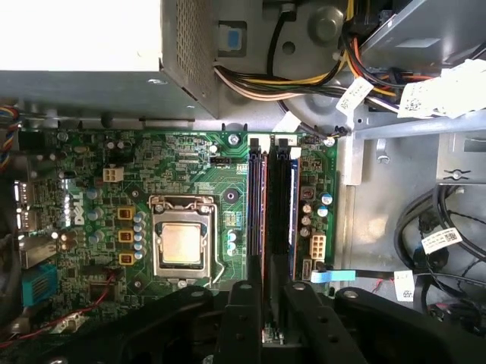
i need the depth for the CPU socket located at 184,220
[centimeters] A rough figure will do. Roughly 23 cm
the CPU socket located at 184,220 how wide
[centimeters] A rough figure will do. Roughly 5 cm
